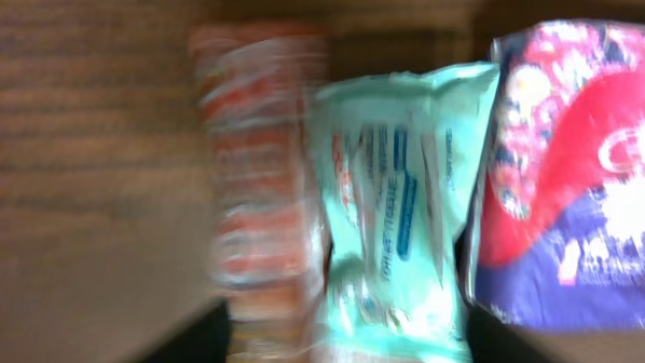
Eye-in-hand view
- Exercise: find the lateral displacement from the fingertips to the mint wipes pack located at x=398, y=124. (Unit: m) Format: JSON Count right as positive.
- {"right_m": 0.020}
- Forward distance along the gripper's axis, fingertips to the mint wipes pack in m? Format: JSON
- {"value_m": 0.058}
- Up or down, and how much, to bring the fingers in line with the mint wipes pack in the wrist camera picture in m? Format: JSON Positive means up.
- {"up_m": 0.037}
